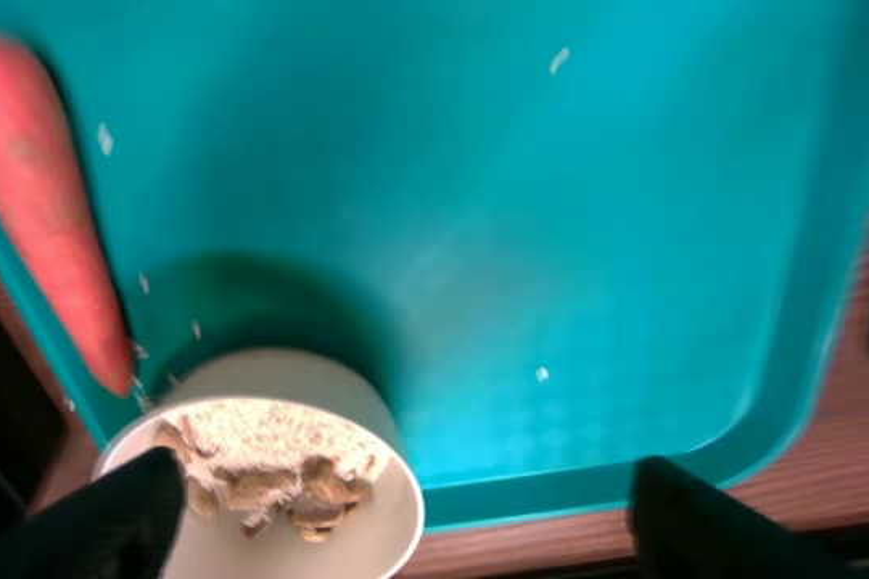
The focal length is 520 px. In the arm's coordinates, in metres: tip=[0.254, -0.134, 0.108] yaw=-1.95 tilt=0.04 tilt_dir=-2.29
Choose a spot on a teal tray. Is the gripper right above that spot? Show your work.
Teal tray: pixel (559, 243)
Spot straight below the gripper: (395, 245)
Offset right in the picture ≈ 0.062 m
Offset up in the picture ≈ 0.001 m
Picture right, in the arm's axes = (cos(yaw), sin(yaw)) = (cos(-1.95), sin(-1.95)) = (-0.370, -0.929)
Picture up, in the arm's axes = (-sin(yaw), cos(yaw)) = (0.929, -0.370)
Move = offset right · picture right + offset up · picture up = 0.062 · (-0.370, -0.929) + 0.001 · (0.929, -0.370) = (-0.022, -0.058) m
Target = tip + move = (0.254, -0.134) + (-0.022, -0.058) = (0.232, -0.192) m
Distance to move = √((-0.022)² + (-0.058)²) = 0.062 m
Lined up (within 0.02 m)? 0.062 ≥ 0.02, so no
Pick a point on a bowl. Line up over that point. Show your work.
Bowl: pixel (295, 377)
Spot straight below the gripper: (395, 245)
Offset right in the picture ≈ -0.036 m
Offset up in the picture ≈ -0.039 m
Picture right, in the arm's axes = (cos(yaw), sin(yaw)) = (cos(-1.95), sin(-1.95)) = (-0.370, -0.929)
Picture up, in the arm's axes = (-sin(yaw), cos(yaw)) = (0.929, -0.370)
Move = offset right · picture right + offset up · picture up = -0.036 · (-0.370, -0.929) + (-0.039) · (0.929, -0.370) = (-0.023, 0.048) m
Target = tip + move = (0.254, -0.134) + (-0.023, 0.048) = (0.231, -0.086) m
Distance to move = √((-0.023)² + 0.048²) = 0.053 m
Already lined up (within 0.02 m)? 0.053 ≥ 0.02, so no
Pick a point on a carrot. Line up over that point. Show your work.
Carrot: pixel (5, 119)
Spot straight below the gripper: (395, 245)
Offset right in the picture ≈ -0.109 m
Offset up in the picture ≈ 0.049 m
Picture right, in the arm's axes = (cos(yaw), sin(yaw)) = (cos(-1.95), sin(-1.95)) = (-0.370, -0.929)
Picture up, in the arm's axes = (-sin(yaw), cos(yaw)) = (0.929, -0.370)
Move = offset right · picture right + offset up · picture up = -0.109 · (-0.370, -0.929) + 0.049 · (0.929, -0.370) = (0.086, 0.083) m
Target = tip + move = (0.254, -0.134) + (0.086, 0.083) = (0.340, -0.051) m
Distance to move = √(0.086² + 0.083²) = 0.120 m
Already lined up (within 0.02 m)? 0.120 ≥ 0.02, so no
